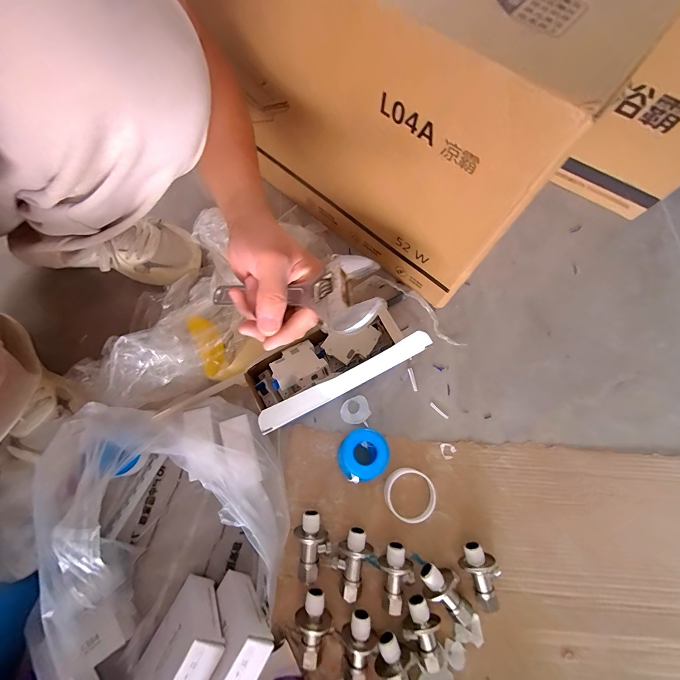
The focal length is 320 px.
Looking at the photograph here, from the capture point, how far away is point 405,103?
11.44 inches

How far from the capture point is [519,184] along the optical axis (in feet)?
0.89

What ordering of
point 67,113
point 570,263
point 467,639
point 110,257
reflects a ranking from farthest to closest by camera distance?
point 570,263 > point 110,257 > point 467,639 > point 67,113

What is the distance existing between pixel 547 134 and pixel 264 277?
22.9 centimetres

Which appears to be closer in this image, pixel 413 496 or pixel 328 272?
pixel 328 272

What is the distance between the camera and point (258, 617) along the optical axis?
1.173 ft

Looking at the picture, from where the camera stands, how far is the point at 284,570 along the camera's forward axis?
0.43 metres

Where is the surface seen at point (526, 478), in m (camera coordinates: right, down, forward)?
(0.266, 0.197, 0.460)

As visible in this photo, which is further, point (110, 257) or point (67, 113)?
point (110, 257)

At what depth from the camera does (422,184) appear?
349 millimetres

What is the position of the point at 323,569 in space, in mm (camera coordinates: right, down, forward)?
(-22, 311, 436)

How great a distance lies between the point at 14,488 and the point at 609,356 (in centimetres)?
86.1

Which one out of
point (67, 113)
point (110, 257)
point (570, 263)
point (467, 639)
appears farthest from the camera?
point (570, 263)

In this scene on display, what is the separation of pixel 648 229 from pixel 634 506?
0.43 metres

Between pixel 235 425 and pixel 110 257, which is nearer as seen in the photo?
pixel 235 425

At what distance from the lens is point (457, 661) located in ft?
1.30

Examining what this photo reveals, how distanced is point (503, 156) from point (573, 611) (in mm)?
554

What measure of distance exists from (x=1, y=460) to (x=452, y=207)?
0.64 m

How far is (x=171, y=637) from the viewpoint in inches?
14.20

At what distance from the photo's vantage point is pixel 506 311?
52.4cm

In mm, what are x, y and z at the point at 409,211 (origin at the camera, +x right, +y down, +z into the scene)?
(85, -157, 394)

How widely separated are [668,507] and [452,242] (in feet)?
1.60

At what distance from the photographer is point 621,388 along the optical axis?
1.636 ft
